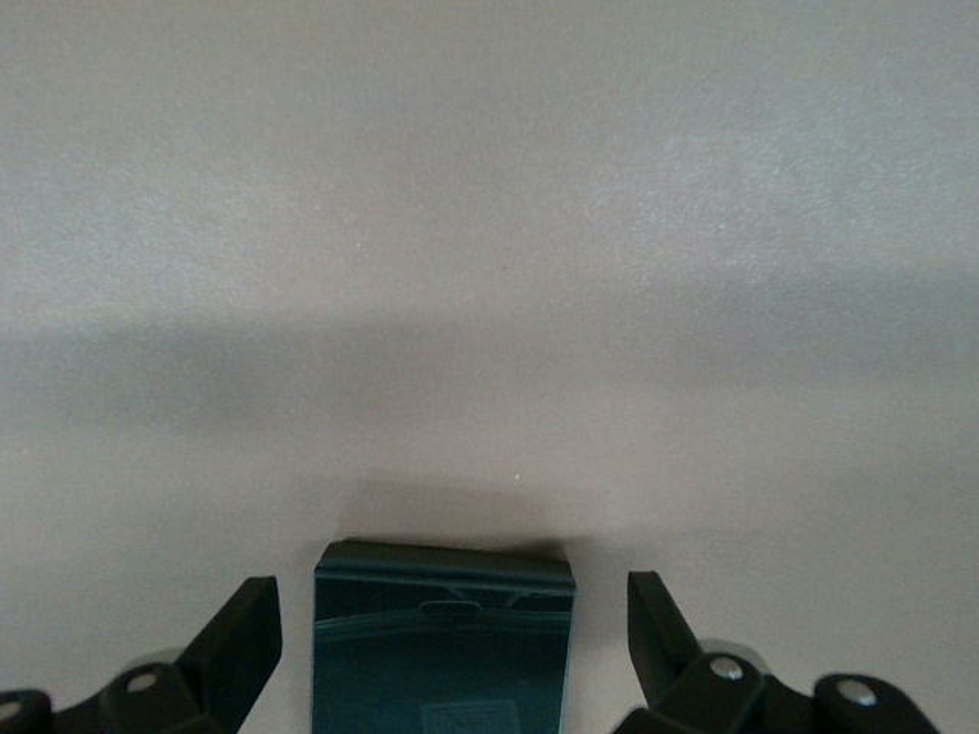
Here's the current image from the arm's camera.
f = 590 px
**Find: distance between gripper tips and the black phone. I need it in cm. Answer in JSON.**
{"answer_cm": 2.0}

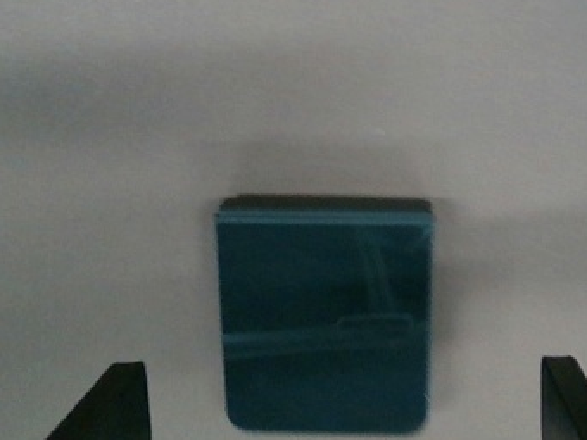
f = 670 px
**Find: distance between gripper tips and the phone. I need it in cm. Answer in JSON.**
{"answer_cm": 5.4}

